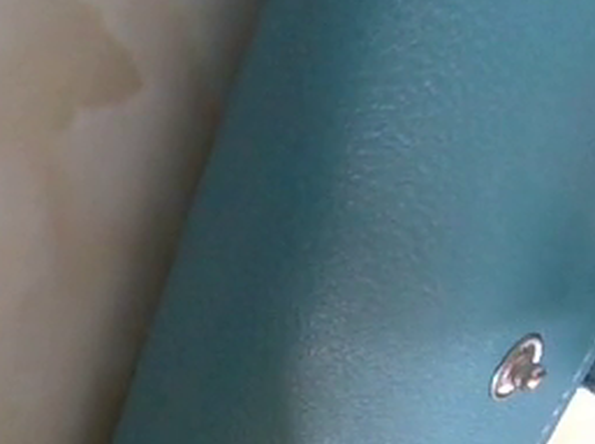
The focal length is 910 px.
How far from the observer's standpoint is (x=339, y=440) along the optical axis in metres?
0.09

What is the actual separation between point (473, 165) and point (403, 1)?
1.9cm

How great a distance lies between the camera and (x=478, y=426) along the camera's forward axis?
0.11 metres

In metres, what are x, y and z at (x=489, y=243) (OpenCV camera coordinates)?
(0.018, 0.002, 0.092)

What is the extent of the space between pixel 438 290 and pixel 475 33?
25 mm

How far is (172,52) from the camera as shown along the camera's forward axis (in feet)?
0.26

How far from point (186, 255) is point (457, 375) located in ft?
0.11

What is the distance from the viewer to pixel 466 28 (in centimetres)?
7.6

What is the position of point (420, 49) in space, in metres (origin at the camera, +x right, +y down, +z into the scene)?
(0.009, -0.013, 0.074)

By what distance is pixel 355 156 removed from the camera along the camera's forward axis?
75 millimetres

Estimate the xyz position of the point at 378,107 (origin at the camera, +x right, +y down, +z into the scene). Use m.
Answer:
(0.006, -0.009, 0.074)

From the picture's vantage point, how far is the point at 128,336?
3.45 inches

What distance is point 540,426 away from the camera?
0.398 ft

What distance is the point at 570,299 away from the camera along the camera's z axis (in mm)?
110

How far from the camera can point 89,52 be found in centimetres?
7.2
